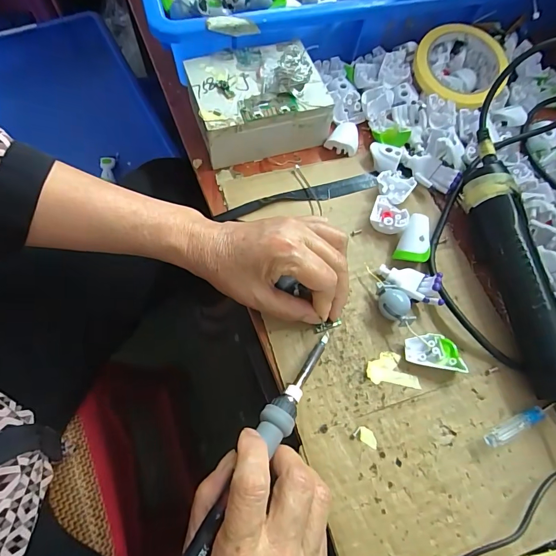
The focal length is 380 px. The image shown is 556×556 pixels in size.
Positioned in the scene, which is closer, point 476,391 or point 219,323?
point 476,391

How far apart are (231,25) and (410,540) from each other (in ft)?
1.429

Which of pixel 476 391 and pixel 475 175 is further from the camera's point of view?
pixel 475 175

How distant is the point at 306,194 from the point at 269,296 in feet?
0.412

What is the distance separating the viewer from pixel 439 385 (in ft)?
0.965

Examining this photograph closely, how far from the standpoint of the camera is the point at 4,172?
0.842ft

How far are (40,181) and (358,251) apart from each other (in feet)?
0.831

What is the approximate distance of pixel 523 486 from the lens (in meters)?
0.267

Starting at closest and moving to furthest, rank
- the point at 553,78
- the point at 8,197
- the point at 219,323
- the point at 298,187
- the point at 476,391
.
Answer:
the point at 8,197
the point at 476,391
the point at 298,187
the point at 553,78
the point at 219,323

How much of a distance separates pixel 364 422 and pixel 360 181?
0.219m

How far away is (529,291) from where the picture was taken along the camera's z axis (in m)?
0.292

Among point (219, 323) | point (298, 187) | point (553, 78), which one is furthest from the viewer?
point (219, 323)

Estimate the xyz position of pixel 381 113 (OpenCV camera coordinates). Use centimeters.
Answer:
(10.9, -17.3, 39.9)

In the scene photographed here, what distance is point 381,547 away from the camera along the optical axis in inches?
9.77

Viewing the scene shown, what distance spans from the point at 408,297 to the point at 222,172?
21.1 cm

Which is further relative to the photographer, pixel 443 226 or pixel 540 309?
pixel 443 226

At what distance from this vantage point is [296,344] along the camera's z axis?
1.000 ft

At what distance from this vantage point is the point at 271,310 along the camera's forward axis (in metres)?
0.288

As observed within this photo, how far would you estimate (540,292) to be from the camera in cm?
28.5

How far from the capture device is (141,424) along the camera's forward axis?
827 mm

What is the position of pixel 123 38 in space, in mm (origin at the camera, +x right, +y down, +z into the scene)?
(-434, -673, 1069)

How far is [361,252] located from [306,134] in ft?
0.426

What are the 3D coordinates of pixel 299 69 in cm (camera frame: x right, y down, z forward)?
(1.9, -18.4, 33.5)
